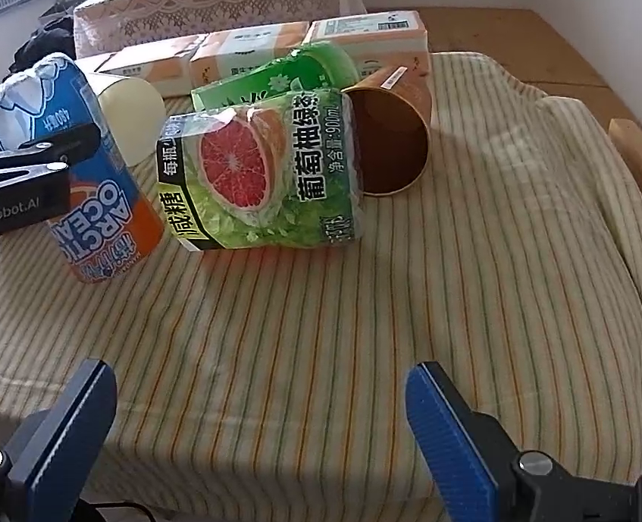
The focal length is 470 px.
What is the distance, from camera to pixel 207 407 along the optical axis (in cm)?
20.5

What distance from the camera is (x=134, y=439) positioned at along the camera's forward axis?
19.3cm

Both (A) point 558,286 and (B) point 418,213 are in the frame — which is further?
(B) point 418,213

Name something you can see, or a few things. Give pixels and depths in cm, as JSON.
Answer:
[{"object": "green tea bottle", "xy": [280, 77], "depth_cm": 31.8}, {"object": "copper-orange cup", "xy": [390, 142], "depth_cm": 28.0}, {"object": "grapefruit-label green bottle", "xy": [265, 172], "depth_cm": 21.6}]

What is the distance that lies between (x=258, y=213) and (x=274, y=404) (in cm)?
9.1

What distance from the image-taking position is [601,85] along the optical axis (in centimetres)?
105.6

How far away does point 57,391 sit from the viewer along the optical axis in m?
0.21

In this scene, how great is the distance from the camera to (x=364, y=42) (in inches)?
15.26

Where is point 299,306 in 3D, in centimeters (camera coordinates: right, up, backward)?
(-1.1, -2.4, -24.3)

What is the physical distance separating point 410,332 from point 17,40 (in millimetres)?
2353

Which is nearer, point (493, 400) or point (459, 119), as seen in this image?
point (493, 400)

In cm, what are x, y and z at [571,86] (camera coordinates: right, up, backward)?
(67.8, 44.6, -105.2)

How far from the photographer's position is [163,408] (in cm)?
20.5

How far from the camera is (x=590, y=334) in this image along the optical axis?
0.661 ft

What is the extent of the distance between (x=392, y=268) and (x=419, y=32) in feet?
0.83

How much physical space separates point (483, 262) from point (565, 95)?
1030 mm

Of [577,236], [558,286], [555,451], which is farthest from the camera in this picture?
[577,236]

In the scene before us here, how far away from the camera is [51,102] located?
19.4 cm
